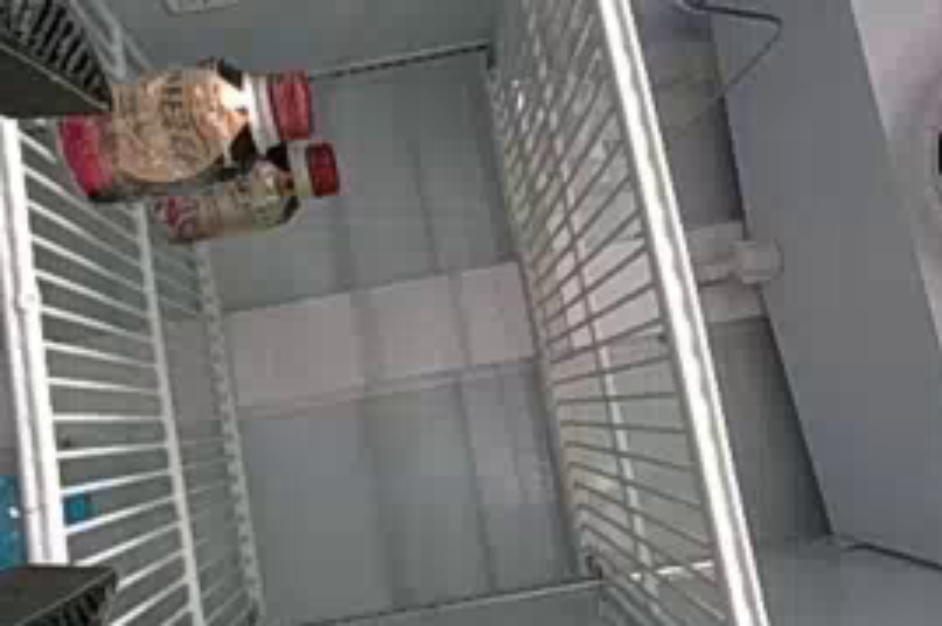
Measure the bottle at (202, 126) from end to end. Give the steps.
True size ≈ 12.7 cm
Edge pixels: (66, 152), (310, 106)
Size in the image = √((310 − 66)² + (152 − 106)²) = 248 px
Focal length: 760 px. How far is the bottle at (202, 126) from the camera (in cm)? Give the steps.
Depth = focal length × true size / size in the image = 760 × 12.7 / 248 = 38.9 cm
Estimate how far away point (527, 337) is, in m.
0.65
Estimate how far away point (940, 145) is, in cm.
43.6
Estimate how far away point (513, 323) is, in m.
0.65
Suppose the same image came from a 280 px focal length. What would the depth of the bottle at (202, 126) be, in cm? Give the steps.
Depth = focal length × true size / size in the image = 280 × 12.7 / 248 = 14.3 cm
